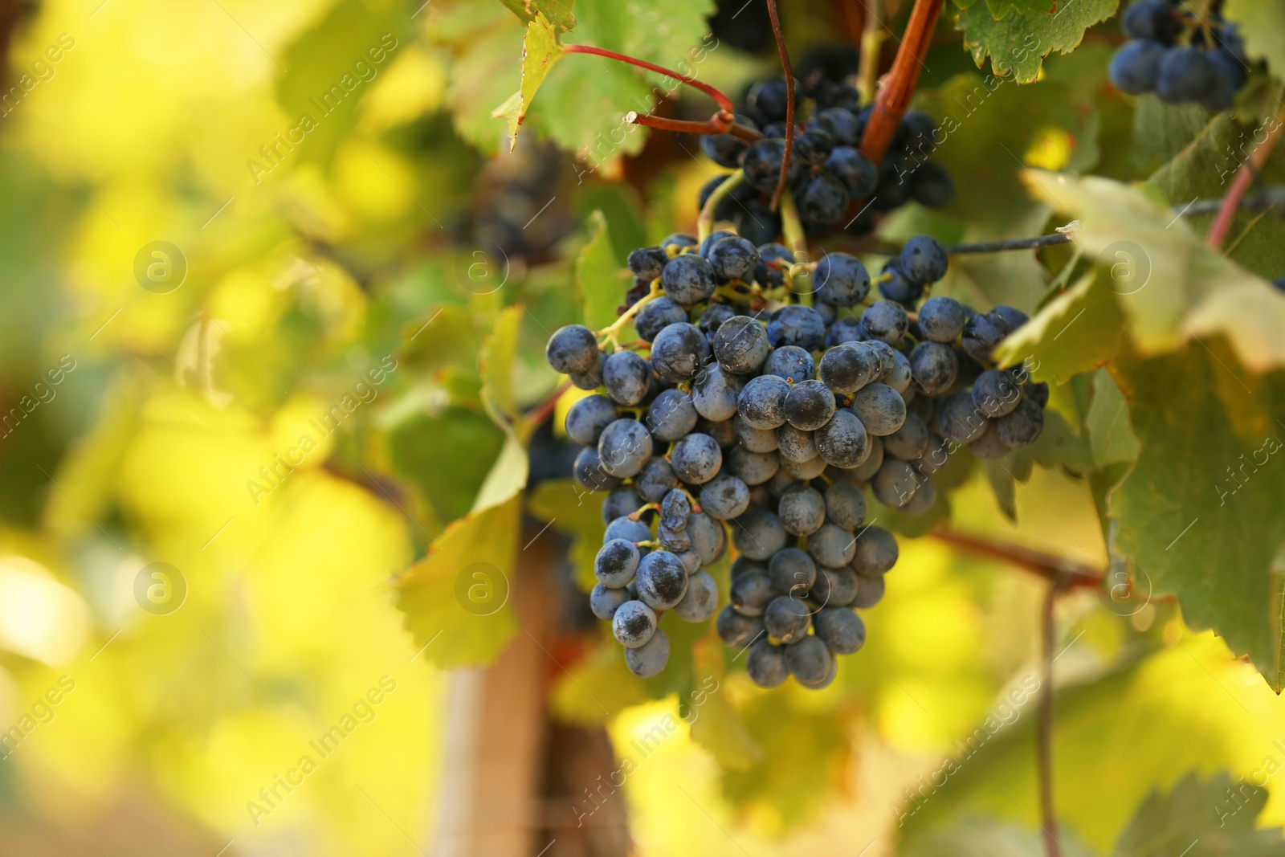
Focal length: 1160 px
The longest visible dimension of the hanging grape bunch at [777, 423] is 155 mm.
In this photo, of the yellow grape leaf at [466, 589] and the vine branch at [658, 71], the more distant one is the yellow grape leaf.
